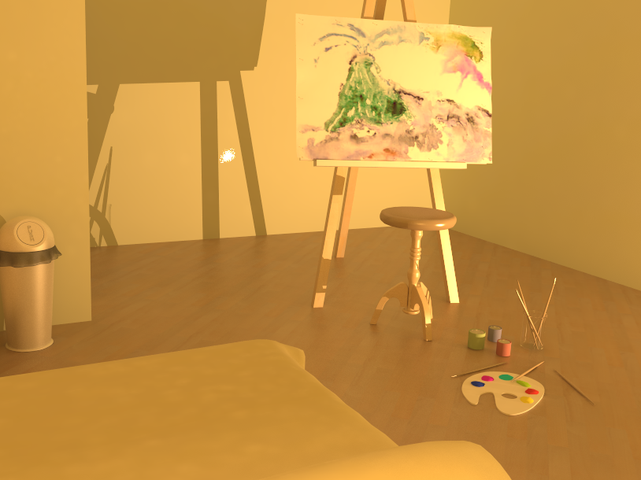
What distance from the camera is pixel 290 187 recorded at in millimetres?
5110

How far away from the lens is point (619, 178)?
164 inches

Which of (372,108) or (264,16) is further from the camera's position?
(264,16)

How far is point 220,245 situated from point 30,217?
199 centimetres

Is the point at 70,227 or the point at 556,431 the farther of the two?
the point at 70,227

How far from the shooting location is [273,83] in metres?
4.87

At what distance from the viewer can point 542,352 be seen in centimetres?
306

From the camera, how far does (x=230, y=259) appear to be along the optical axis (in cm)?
438

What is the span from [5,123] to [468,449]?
236cm

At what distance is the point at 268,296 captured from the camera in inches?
145

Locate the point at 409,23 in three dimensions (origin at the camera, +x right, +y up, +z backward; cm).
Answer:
(45, 111, -354)

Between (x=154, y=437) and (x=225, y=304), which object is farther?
(x=225, y=304)

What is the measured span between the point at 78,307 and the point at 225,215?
1.86 metres

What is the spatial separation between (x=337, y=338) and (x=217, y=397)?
1.59m

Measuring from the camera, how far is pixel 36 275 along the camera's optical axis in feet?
9.09

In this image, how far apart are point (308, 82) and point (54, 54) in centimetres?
117

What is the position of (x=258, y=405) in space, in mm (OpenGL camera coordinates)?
(-133, -358, -1523)

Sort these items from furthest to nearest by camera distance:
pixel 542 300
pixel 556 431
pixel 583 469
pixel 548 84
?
pixel 548 84, pixel 542 300, pixel 556 431, pixel 583 469

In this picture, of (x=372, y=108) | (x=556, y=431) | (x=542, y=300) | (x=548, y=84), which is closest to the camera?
(x=556, y=431)

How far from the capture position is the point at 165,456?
1.31m

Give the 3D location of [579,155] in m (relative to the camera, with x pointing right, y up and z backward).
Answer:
(1.65, 0.54, -4.42)

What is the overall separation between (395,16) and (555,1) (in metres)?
1.21

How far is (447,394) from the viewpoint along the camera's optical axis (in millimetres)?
2605
